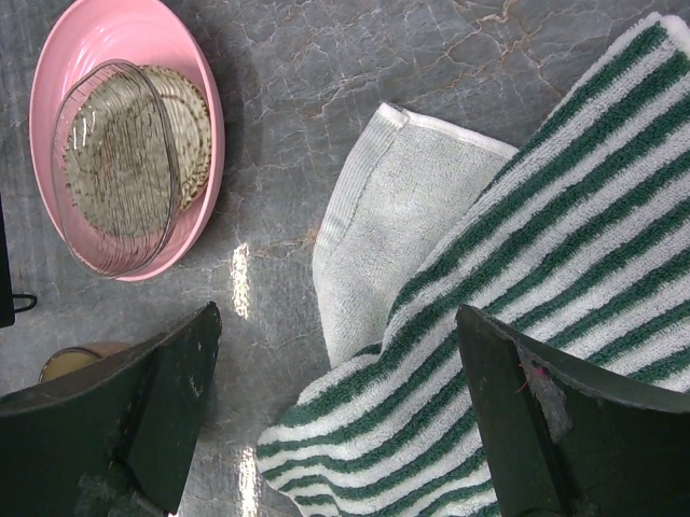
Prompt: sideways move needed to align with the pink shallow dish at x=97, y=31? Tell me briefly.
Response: 6.9 in left, roughly.

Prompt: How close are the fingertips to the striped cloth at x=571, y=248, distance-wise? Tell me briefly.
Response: The gap is 4.4 in.

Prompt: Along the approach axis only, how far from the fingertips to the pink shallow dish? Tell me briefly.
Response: Around 9.6 in to go.

